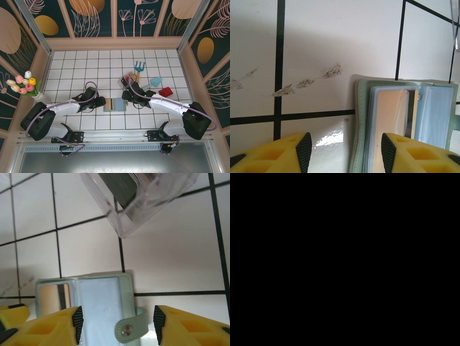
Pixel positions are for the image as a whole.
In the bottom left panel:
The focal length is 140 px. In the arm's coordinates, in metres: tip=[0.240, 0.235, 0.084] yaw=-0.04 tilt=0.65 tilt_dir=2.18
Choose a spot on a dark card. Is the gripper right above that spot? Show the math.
Dark card: pixel (119, 187)
Going straight down, the gripper lands at: (145, 293)
Offset right in the image ≈ -0.025 m
Offset up in the image ≈ 0.124 m
Image right, in the arm's axes = (cos(yaw), sin(yaw)) = (cos(-0.04), sin(-0.04)) = (0.999, -0.040)
Image up, in the arm's axes = (-sin(yaw), cos(yaw)) = (0.040, 0.999)
Move = offset right × image right + offset up × image up = -0.025 × (0.999, -0.040) + 0.124 × (0.040, 0.999) = (-0.020, 0.125) m
Target = tip + move = (0.240, 0.235) + (-0.020, 0.125) = (0.220, 0.360) m
Distance to move = √((-0.020)² + 0.125²) = 0.127 m
Lined up (within 0.02 m)? 0.127 ≥ 0.02, so no
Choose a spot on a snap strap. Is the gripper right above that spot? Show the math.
Snap strap: pixel (130, 330)
Going straight down, the gripper lands at: (145, 293)
Offset right in the image ≈ -0.007 m
Offset up in the image ≈ -0.029 m
Image right, in the arm's axes = (cos(yaw), sin(yaw)) = (cos(-0.04), sin(-0.04)) = (0.999, -0.040)
Image up, in the arm's axes = (-sin(yaw), cos(yaw)) = (0.040, 0.999)
Move = offset right × image right + offset up × image up = -0.007 × (0.999, -0.040) + (-0.029) × (0.040, 0.999) = (-0.008, -0.029) m
Target = tip + move = (0.240, 0.235) + (-0.008, -0.029) = (0.232, 0.206) m
Distance to move = √((-0.008)² + (-0.029)²) = 0.030 m
Lined up (within 0.02 m)? 0.030 ≥ 0.02, so no
